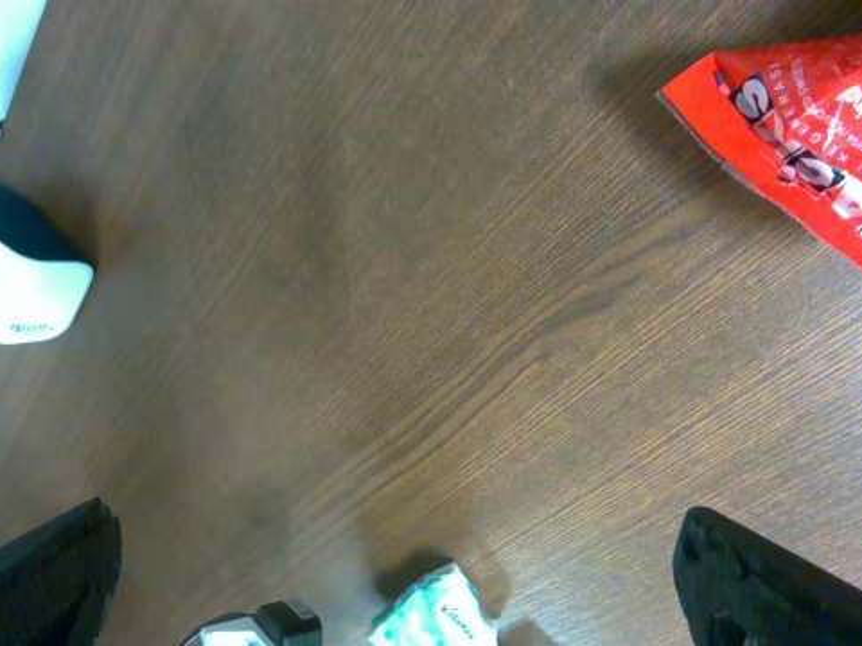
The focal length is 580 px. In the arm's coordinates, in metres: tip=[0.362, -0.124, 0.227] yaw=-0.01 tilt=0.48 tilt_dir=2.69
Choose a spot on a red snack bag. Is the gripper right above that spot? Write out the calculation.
Red snack bag: at (828, 117)
Where the gripper would land: (590, 296)
Gap right in the picture ~ 0.082 m
Gap up in the picture ~ 0.080 m
Picture right, in the arm's axes = (cos(yaw), sin(yaw)) = (cos(-0.01), sin(-0.01)) = (1.000, -0.010)
Picture up, in the arm's axes = (-sin(yaw), cos(yaw)) = (0.010, 1.000)
Move = gap right * picture right + gap up * picture up = 0.082 * (1.000, -0.010) + 0.080 * (0.010, 1.000) = (0.083, 0.079) m
Target = tip + move = (0.362, -0.124) + (0.083, 0.079) = (0.445, -0.045) m
Length of the move = sqrt(0.083**2 + 0.079**2) = 0.115 m
Lined up (within 0.02 m)? 0.115 >= 0.02, so no
